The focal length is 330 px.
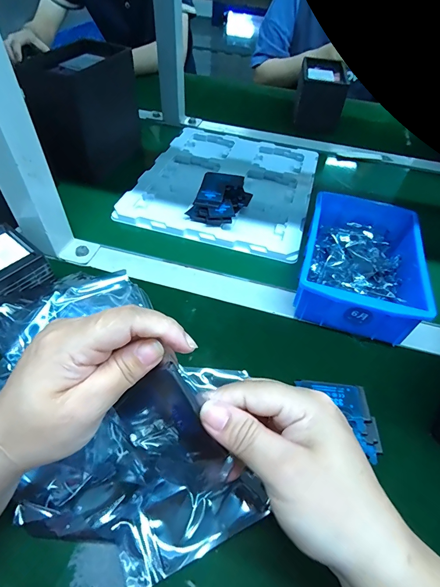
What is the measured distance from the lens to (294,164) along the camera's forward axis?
2.054 feet

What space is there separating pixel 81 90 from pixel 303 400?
1.793ft

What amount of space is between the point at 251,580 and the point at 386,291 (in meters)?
0.317

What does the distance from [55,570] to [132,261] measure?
0.319m

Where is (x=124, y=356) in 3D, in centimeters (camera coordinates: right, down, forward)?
(-5.3, 3.5, 18.1)

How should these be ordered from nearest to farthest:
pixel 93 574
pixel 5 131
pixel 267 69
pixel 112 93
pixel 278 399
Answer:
pixel 278 399 → pixel 93 574 → pixel 5 131 → pixel 112 93 → pixel 267 69

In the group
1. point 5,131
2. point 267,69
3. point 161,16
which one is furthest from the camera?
point 267,69

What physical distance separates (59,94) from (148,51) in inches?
19.67

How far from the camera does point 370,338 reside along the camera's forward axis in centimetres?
36.7

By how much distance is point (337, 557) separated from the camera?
0.142m

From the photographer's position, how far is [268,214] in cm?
51.4

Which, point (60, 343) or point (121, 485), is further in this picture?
point (121, 485)

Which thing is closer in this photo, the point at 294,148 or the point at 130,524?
the point at 130,524

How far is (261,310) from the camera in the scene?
0.393 m

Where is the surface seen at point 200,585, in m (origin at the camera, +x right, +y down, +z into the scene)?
(-0.013, 0.201, 0.226)

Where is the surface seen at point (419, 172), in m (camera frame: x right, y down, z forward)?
(0.384, -0.233, 0.631)

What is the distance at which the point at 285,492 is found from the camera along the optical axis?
0.151 metres

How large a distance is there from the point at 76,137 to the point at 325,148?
471 mm

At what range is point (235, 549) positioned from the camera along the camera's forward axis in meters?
0.236

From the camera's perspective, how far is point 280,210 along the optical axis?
0.519 meters

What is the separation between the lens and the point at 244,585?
0.734 ft

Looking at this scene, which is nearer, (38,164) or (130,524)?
(130,524)

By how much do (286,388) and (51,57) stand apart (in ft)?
1.971
